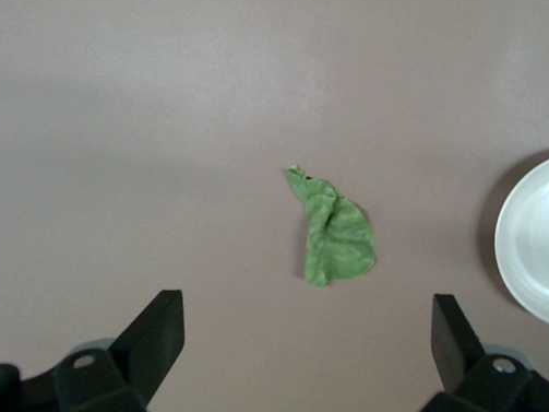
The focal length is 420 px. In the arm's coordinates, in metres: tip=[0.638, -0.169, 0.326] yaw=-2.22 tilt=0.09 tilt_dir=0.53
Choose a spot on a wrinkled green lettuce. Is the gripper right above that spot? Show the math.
Wrinkled green lettuce: at (339, 252)
Going straight down, the gripper lands at: (350, 192)
Error right in the image ~ -0.013 m
Error up in the image ~ -0.067 m
Image right, in the arm's axes = (cos(yaw), sin(yaw)) = (cos(-2.22), sin(-2.22)) = (-0.605, -0.797)
Image up, in the arm's axes = (-sin(yaw), cos(yaw)) = (0.797, -0.605)
Move = error right * image right + error up * image up = -0.013 * (-0.605, -0.797) + (-0.067) * (0.797, -0.605) = (-0.046, 0.051) m
New position = tip + move = (0.638, -0.169) + (-0.046, 0.051) = (0.592, -0.118) m
Length of the move = sqrt((-0.046)**2 + 0.051**2) = 0.069 m
Lined up (within 0.02 m)? 0.069 >= 0.02, so no
